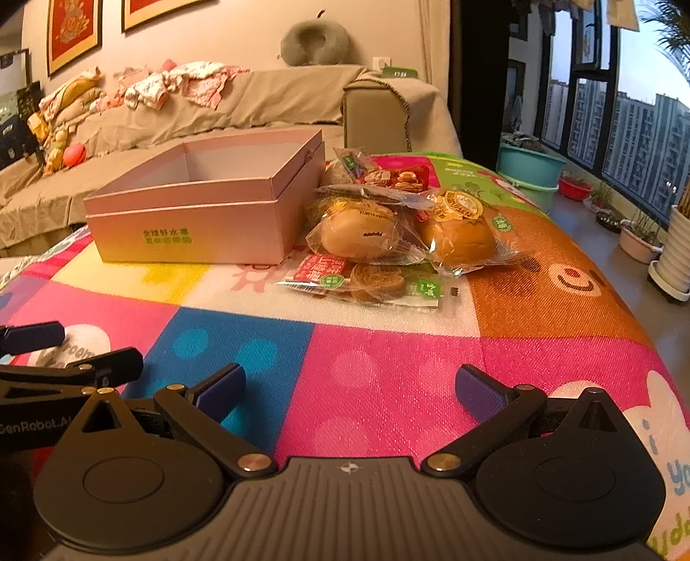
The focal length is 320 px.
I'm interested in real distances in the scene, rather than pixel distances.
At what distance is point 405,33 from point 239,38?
2.677 ft

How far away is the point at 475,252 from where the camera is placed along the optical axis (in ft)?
0.670

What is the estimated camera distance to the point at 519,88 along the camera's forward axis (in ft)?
8.819

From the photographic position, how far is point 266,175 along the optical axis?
1.182 feet

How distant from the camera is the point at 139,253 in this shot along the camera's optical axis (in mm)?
231

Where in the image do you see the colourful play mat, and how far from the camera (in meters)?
[388, 367], 0.160 meters

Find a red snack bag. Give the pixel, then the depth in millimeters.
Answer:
[388, 177], 306 millimeters

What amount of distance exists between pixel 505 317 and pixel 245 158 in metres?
0.325

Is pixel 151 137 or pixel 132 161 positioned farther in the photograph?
pixel 151 137

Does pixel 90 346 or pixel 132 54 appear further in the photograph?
pixel 132 54

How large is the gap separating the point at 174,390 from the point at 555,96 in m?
3.906

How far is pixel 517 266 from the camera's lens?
0.224m

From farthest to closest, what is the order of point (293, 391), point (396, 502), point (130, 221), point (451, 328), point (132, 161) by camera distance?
1. point (132, 161)
2. point (130, 221)
3. point (451, 328)
4. point (293, 391)
5. point (396, 502)

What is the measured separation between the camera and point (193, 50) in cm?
119.9

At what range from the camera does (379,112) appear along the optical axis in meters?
0.686

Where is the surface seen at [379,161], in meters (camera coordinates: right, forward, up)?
(0.046, 0.453, 0.194)

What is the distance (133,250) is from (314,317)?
177 millimetres

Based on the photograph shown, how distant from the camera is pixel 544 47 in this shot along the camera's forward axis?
7.416 feet

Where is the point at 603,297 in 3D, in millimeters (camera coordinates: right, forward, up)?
(202, 197, -6)
